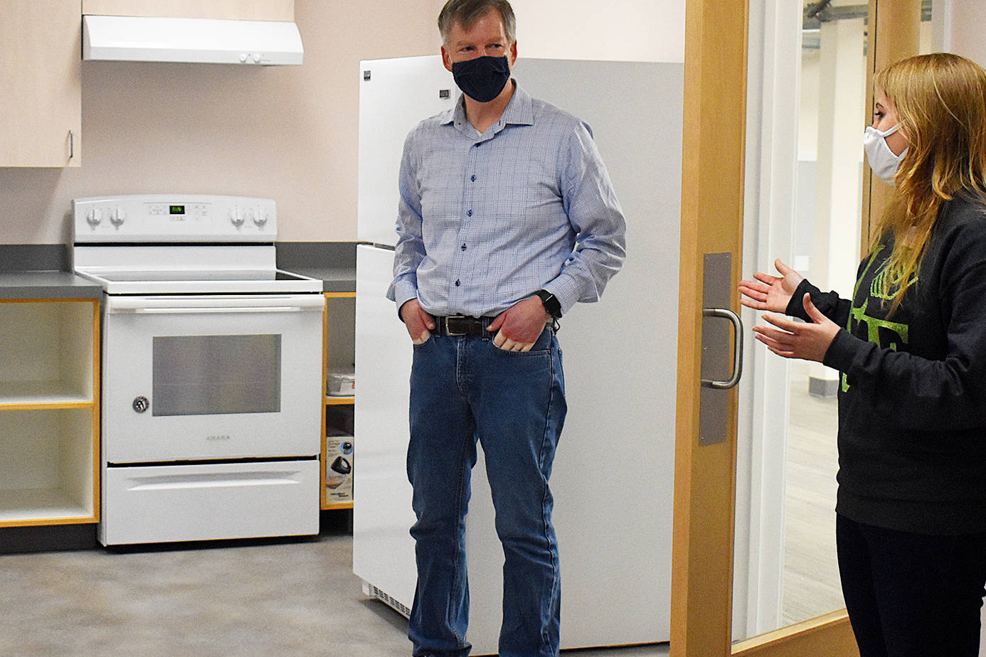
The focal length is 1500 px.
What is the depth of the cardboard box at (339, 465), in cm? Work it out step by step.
Edge pixels: (340, 435), (338, 502)
Physical span ~ 23.1 cm
Span in the image = sqrt((340 - 338)**2 + (502 - 435)**2) = 67 px
Distance from the camera = focal length * physical span / span in the image = 1500 * 23.1 / 67 = 517.2 cm
